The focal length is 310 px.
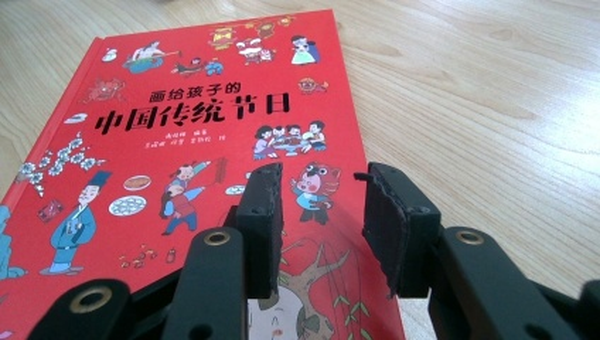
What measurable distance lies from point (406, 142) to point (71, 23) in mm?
294

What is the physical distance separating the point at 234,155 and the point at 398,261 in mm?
97

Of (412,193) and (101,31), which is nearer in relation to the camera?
(412,193)

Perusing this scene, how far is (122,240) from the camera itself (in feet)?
0.424

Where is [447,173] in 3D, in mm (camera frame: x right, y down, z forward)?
(71, 2, 146)

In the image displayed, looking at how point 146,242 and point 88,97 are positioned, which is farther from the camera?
point 88,97

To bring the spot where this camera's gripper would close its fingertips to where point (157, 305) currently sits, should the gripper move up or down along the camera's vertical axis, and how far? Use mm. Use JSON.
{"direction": "down", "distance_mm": 21}

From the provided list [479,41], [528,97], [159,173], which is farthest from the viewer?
[479,41]

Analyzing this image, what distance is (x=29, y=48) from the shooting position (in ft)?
0.804

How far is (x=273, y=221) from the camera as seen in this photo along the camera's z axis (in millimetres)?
72

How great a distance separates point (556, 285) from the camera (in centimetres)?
11.4

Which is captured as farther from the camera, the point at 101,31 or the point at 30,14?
the point at 30,14

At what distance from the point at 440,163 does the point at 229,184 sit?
10.1 centimetres

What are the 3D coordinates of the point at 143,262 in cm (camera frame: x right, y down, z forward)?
(-6.3, 3.7, 12.3)

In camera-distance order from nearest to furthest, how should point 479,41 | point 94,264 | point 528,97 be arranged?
point 94,264, point 528,97, point 479,41

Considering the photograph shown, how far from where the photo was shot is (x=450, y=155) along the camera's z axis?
151 mm

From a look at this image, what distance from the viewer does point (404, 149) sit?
156 millimetres

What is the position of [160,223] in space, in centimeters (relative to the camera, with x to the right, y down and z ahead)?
(-6.0, 2.3, 13.2)

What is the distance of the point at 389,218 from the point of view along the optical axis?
79mm

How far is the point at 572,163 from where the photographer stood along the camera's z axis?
5.60 inches

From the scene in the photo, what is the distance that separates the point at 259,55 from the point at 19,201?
147mm

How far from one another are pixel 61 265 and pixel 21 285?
0.59 inches

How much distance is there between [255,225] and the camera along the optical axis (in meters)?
0.069

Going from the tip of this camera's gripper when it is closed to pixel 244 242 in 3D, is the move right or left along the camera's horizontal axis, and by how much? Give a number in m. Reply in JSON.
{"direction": "left", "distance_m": 0.020}

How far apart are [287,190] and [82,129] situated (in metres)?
0.125

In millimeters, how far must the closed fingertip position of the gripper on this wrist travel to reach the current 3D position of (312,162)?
32

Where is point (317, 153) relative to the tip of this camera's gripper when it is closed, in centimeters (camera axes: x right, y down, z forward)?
(0.0, -1.4, 3.3)
